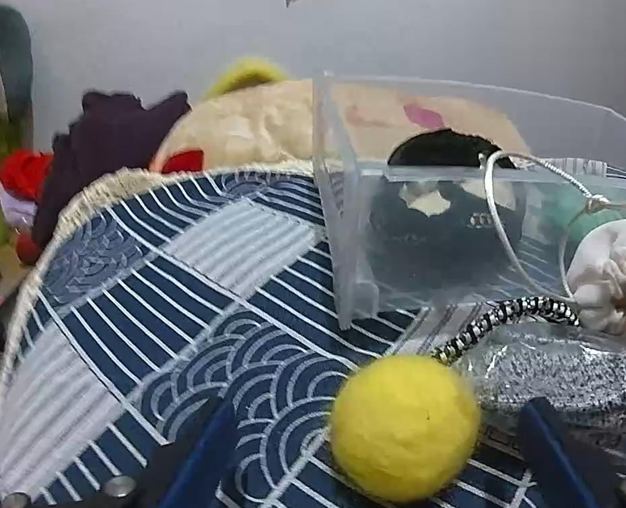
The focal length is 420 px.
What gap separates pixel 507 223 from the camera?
15.5cm

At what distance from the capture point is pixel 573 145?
29.8 centimetres

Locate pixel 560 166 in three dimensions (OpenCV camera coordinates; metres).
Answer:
(0.215, -0.083, 0.315)

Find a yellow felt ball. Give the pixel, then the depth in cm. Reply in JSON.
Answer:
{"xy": [406, 428], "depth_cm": 10.5}

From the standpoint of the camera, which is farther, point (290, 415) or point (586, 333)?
point (290, 415)

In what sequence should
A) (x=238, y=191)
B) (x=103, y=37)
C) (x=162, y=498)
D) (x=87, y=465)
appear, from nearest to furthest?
(x=162, y=498), (x=87, y=465), (x=238, y=191), (x=103, y=37)

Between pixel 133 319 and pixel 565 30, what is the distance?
188.4cm

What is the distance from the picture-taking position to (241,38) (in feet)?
4.335

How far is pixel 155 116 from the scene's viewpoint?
2.272 feet

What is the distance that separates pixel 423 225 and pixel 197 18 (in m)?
1.452

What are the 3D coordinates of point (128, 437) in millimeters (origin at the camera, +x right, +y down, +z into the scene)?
(-75, 68, 139)

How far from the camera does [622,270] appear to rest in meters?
0.129

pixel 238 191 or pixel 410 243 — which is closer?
pixel 410 243

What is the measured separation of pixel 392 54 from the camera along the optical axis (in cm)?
140.1

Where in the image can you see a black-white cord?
(501, 312)

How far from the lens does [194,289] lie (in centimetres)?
20.5

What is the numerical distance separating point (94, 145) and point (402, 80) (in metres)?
0.542

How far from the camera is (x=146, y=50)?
128.9 cm

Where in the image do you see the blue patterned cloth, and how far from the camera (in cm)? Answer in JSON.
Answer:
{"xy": [189, 289], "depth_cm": 20.5}

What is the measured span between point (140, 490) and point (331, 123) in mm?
158

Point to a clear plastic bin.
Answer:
(512,195)
